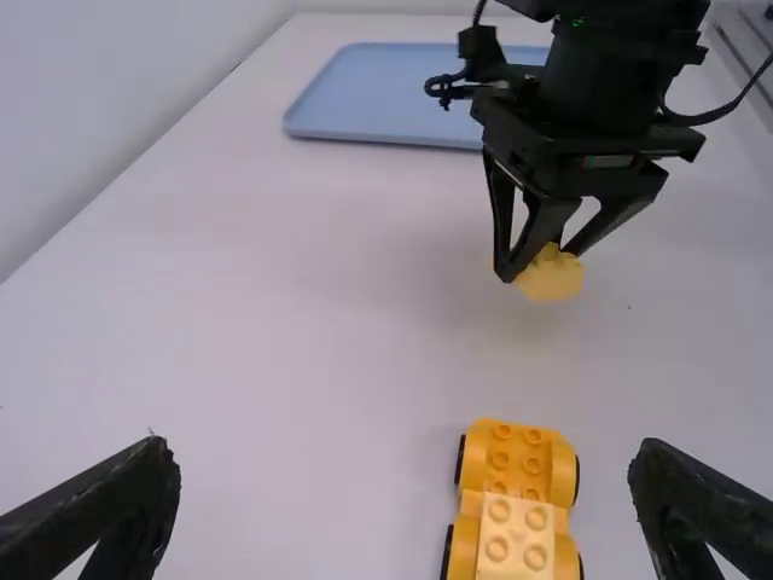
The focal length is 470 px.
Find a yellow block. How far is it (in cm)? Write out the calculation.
Position in the image: (551, 278)
Opposite edges: (533, 300), (573, 255)
Span in the image = sqrt((573 - 533)**2 + (300 - 255)**2) = 60 px
Actual span ~ 3.5 cm
Distance = focal length * actual span / span in the image = 470 * 3.5 / 60 = 27.4 cm
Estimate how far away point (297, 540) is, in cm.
24.0
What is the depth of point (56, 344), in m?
0.336
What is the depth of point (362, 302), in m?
0.352
